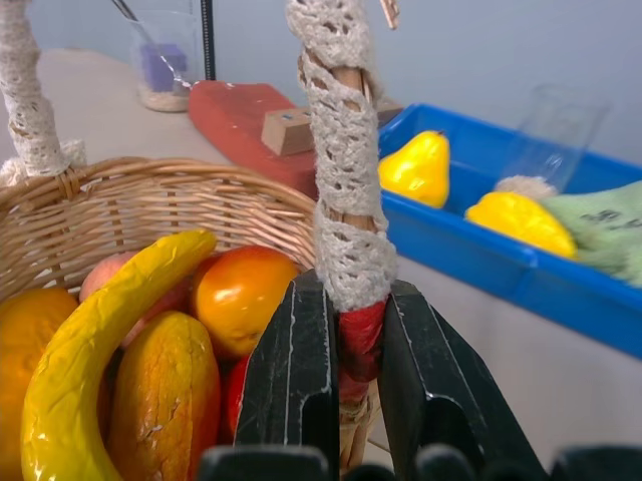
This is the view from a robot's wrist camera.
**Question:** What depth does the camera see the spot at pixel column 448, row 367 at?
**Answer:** 63 mm

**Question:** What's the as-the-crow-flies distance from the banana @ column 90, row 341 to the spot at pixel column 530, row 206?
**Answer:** 311 mm

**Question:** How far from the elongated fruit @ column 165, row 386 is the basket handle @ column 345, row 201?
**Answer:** 126 mm

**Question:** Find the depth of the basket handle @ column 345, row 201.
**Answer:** 75 mm

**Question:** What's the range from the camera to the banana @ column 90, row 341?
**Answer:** 142 mm

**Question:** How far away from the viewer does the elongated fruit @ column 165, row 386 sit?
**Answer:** 159 mm

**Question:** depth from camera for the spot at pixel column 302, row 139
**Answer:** 383 mm

